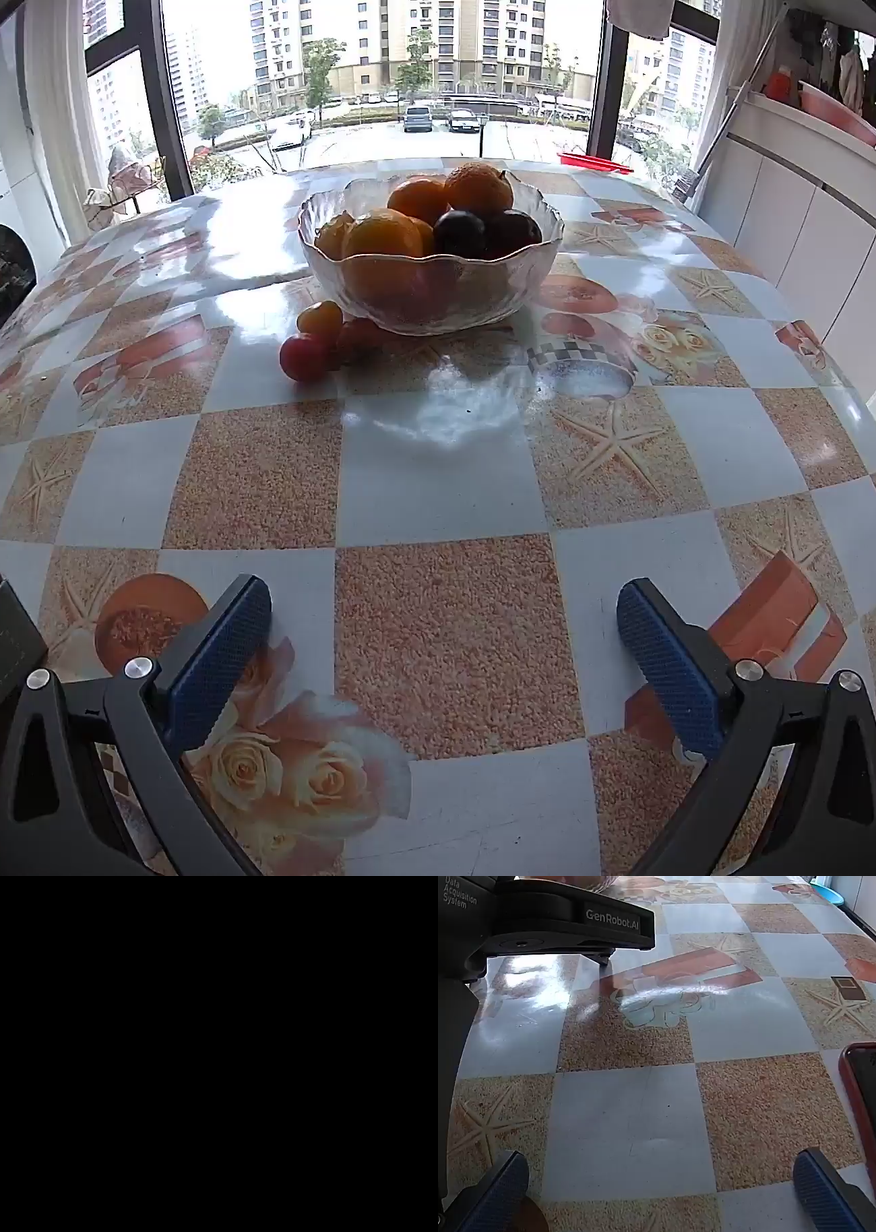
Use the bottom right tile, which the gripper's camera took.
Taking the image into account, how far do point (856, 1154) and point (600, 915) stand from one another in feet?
0.474

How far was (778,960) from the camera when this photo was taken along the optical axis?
0.675 feet

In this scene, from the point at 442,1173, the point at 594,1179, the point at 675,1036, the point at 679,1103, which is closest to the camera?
the point at 442,1173

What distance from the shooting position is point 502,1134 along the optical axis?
0.125 m

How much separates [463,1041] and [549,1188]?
0.066 metres

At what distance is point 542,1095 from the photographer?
138 mm

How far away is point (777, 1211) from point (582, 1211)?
72 mm

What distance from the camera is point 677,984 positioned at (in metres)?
0.187

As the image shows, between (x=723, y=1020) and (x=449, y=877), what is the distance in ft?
0.466

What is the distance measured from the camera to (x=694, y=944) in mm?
221

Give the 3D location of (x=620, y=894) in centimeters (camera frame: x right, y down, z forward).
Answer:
(-3.8, -16.8, 30.0)

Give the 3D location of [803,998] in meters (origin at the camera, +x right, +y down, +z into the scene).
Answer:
(0.089, -0.034, 0.177)

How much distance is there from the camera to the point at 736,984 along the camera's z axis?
0.612 feet

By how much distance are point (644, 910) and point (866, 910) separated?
5.760 feet

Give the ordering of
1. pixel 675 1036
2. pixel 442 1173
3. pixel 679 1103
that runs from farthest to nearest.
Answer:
pixel 675 1036, pixel 679 1103, pixel 442 1173

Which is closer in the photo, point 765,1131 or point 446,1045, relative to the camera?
point 446,1045

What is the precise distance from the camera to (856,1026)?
160 mm

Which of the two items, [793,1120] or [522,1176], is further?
[793,1120]

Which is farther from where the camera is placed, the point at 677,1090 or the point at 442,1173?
the point at 677,1090

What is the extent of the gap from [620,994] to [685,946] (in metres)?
0.070

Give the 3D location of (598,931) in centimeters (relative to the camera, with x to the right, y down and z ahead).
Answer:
(-2.3, -4.8, 11.5)

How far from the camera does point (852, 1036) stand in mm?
154

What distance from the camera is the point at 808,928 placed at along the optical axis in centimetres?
24.1
